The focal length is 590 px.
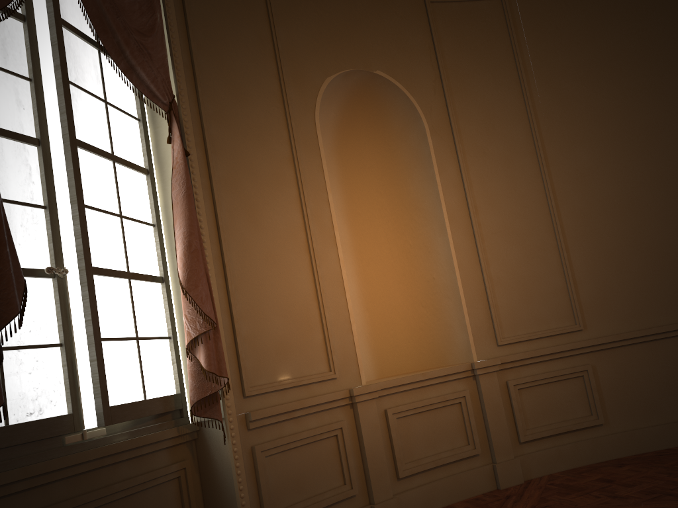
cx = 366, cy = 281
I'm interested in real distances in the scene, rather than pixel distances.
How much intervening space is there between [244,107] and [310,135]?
51 centimetres

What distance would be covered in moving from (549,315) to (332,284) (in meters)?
1.76

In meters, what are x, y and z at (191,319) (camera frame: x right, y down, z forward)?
(-0.89, 0.20, 3.00)

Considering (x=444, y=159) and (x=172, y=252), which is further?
(x=444, y=159)

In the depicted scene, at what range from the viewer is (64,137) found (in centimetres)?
271

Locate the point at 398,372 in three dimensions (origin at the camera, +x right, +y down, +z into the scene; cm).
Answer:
(25, 70, 448)

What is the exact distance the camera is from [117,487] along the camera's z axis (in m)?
2.65

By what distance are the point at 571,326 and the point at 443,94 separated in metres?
2.04

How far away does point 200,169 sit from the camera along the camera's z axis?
3294 mm

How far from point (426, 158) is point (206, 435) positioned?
2588 mm

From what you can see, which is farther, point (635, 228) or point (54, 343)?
point (635, 228)

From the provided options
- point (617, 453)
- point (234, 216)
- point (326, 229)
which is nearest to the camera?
point (234, 216)

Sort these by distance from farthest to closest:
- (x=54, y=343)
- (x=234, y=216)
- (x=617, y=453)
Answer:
1. (x=617, y=453)
2. (x=234, y=216)
3. (x=54, y=343)

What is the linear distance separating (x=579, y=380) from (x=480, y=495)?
1.16 meters

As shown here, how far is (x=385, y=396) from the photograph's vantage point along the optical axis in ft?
12.7

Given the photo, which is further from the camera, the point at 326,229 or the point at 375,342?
the point at 375,342

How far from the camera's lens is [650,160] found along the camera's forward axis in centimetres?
461

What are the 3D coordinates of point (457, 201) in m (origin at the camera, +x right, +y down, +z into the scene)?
(0.69, -0.60, 4.45)

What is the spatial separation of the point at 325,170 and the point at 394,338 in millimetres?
1397

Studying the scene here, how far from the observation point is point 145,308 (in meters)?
3.03

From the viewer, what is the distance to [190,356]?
3026 mm

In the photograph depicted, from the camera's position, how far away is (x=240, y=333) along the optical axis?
3.23 metres

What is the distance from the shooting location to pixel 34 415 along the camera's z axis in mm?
2401
